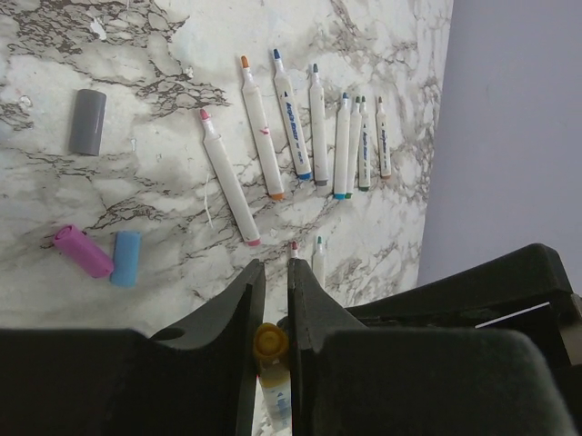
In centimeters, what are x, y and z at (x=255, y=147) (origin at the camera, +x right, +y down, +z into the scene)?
(-3.0, -5.9, 27.8)

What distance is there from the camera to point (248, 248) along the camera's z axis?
291 millimetres

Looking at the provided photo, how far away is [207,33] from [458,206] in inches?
24.55

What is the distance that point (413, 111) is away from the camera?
0.561m

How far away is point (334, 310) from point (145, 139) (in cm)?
16.3

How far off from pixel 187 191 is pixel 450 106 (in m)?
0.633

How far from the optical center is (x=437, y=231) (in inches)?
28.97

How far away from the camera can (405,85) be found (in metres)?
0.514

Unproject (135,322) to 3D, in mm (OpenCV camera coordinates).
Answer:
(-97, 61, 216)

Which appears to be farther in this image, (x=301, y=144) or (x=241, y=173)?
(x=301, y=144)

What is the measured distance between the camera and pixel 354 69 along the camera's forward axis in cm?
38.5

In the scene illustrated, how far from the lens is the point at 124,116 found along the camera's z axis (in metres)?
0.190

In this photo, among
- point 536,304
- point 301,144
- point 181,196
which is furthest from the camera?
point 301,144

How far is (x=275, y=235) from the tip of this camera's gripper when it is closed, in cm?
16.8

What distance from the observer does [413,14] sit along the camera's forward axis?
499 mm

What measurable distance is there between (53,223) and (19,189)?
2.1cm

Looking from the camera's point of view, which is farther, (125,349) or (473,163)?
(473,163)

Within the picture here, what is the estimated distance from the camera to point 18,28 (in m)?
0.148

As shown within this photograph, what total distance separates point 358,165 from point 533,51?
1.488ft

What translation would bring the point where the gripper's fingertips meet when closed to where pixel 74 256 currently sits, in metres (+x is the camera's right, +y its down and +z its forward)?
(-0.102, -0.002, 0.027)

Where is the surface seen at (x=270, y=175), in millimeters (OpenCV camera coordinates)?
(-19, -38, 287)

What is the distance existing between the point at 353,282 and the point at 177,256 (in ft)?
0.958

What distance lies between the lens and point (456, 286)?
156mm

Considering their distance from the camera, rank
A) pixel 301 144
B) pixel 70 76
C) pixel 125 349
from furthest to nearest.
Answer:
pixel 301 144
pixel 70 76
pixel 125 349

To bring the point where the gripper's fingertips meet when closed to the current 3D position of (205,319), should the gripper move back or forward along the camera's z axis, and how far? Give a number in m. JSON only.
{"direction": "back", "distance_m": 0.065}

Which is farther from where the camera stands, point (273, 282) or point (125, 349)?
point (273, 282)

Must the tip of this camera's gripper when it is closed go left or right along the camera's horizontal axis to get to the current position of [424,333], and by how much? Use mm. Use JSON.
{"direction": "right", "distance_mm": 20}
